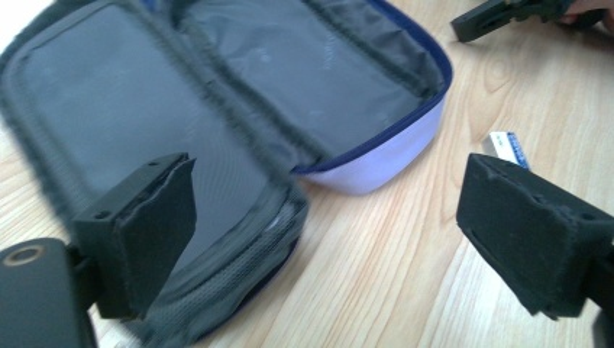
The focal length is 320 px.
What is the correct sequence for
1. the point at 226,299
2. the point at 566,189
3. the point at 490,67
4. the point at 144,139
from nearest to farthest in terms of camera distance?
the point at 226,299 → the point at 144,139 → the point at 566,189 → the point at 490,67

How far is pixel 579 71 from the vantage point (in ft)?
0.868

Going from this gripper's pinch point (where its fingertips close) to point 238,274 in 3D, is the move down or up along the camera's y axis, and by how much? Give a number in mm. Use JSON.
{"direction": "down", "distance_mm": 43}

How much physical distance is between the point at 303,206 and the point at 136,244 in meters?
0.087

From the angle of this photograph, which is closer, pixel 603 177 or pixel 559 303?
pixel 559 303

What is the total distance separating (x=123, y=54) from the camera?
18.4 centimetres

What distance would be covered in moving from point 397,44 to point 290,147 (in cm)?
12.1

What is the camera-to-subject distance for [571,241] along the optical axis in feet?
0.202

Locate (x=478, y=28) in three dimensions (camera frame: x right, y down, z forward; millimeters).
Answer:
(140, -119, 254)

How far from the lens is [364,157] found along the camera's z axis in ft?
0.550

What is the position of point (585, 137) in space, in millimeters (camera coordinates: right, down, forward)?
(205, -27, 229)

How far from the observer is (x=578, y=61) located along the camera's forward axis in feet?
0.889

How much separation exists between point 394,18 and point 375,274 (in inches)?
7.42

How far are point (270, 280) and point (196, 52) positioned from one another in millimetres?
171

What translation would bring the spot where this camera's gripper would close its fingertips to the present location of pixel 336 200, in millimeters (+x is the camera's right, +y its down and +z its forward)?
(8, 14, 76)

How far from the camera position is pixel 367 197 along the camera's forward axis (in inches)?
7.48

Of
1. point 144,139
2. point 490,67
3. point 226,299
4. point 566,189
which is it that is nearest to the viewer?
point 226,299

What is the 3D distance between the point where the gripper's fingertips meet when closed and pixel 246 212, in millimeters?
56

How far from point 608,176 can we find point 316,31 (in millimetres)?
232

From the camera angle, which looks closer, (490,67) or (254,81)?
(254,81)

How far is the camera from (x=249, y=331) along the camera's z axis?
0.490 ft

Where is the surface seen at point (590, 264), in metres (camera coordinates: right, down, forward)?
(0.057, 0.018, 0.062)

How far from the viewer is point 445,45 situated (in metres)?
0.270

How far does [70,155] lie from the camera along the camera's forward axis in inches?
6.55

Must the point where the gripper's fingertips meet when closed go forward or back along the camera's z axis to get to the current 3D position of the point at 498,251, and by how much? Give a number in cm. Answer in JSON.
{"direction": "back", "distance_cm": 3.1}

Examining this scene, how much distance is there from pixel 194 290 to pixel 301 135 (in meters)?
0.106
